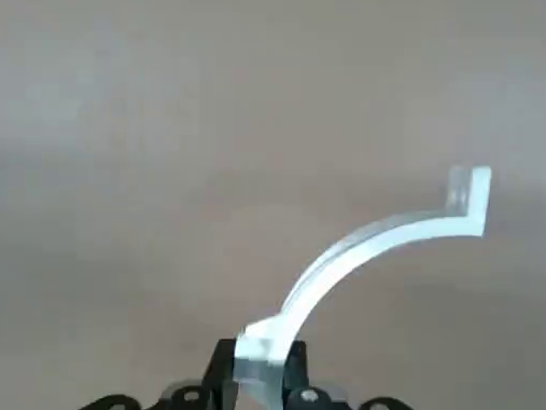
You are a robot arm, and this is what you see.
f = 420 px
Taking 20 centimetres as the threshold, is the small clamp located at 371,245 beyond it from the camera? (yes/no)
No.
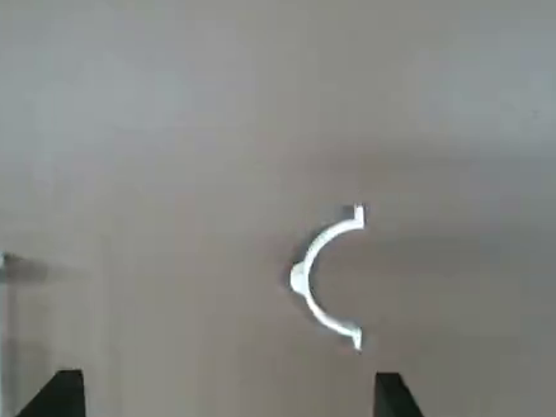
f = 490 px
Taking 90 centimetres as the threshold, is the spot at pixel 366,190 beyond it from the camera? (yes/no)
No.
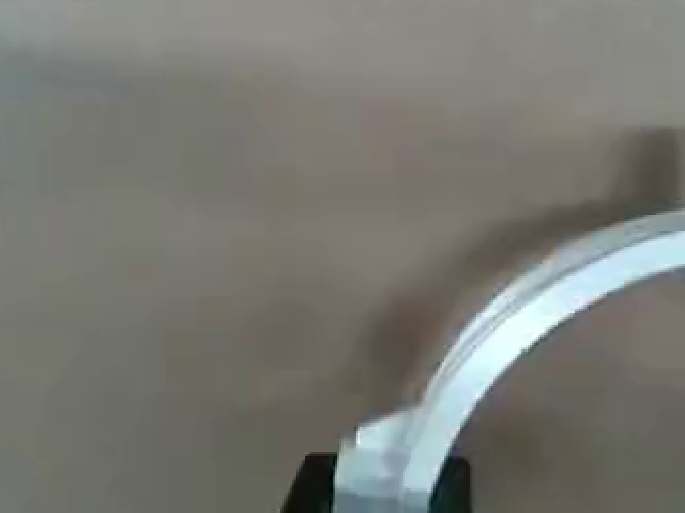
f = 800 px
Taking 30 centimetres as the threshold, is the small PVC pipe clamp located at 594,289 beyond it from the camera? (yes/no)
No.
